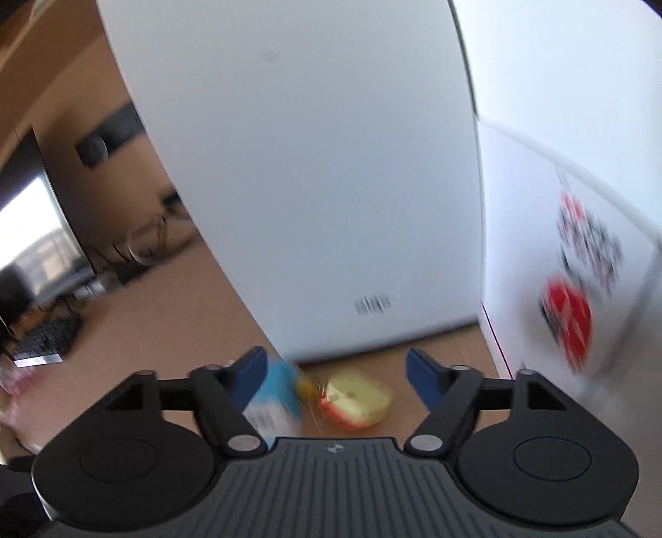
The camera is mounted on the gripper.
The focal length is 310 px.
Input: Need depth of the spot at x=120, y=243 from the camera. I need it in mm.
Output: It's about 528 mm away.
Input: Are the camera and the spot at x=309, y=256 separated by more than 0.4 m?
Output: No.
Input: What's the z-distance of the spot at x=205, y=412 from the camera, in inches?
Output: Somewhere near 2.6 in.
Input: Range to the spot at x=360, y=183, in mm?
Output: It's roughly 193 mm from the lens.
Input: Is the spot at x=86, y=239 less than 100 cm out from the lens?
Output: Yes.
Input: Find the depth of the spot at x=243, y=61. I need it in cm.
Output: About 13.9 cm.
